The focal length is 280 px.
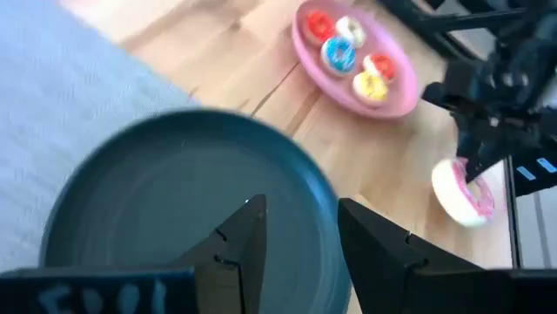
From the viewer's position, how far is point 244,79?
0.947 ft

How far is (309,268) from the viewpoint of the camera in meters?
0.216

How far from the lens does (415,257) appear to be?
0.206ft

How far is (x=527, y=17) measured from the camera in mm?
284

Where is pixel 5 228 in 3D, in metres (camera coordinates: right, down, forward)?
(-0.155, 0.038, 0.157)

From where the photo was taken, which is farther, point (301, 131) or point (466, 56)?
point (466, 56)

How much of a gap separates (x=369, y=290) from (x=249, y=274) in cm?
3.6

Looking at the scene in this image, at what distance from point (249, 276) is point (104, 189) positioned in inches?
5.89

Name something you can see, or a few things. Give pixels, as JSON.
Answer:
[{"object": "round pink plate", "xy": [305, 47]}]

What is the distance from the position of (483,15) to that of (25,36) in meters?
0.622

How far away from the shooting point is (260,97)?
287 mm

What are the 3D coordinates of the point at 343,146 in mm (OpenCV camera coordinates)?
(68, -15, 307)

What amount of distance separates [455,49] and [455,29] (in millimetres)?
45

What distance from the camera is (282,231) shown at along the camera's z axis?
8.77 inches

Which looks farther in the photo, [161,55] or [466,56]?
[466,56]

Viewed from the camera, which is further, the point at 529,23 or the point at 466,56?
the point at 466,56

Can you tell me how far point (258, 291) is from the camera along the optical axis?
8.5 centimetres

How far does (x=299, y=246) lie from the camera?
0.223m
